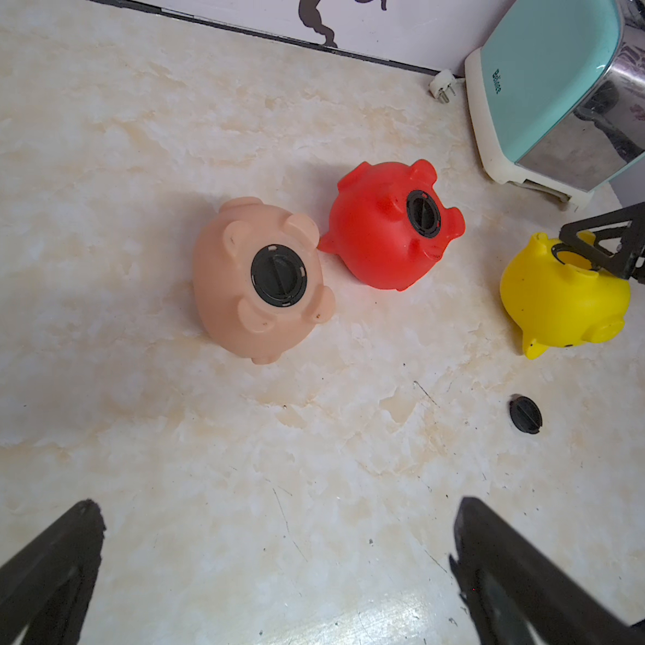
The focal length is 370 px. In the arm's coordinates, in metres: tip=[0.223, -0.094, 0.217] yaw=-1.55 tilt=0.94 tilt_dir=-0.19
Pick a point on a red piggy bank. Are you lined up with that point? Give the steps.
Red piggy bank: at (392, 230)
Going straight down, the gripper lands at: (200, 506)
Offset right in the picture ~ 0.140 m
Offset up in the picture ~ 0.202 m
Picture right, in the arm's axes = (cos(yaw), sin(yaw)) = (cos(-1.55), sin(-1.55)) = (0.021, -1.000)
Picture up, in the arm's axes = (-sin(yaw), cos(yaw)) = (1.000, 0.021)
Move = offset right * picture right + offset up * picture up = 0.140 * (0.021, -1.000) + 0.202 * (1.000, 0.021) = (0.205, -0.136) m
New position = tip + move = (0.223, -0.094) + (0.205, -0.136) = (0.428, -0.230) m
Length of the move = sqrt(0.205**2 + (-0.136)**2) = 0.246 m
Lined up (within 0.02 m)? 0.246 >= 0.02, so no
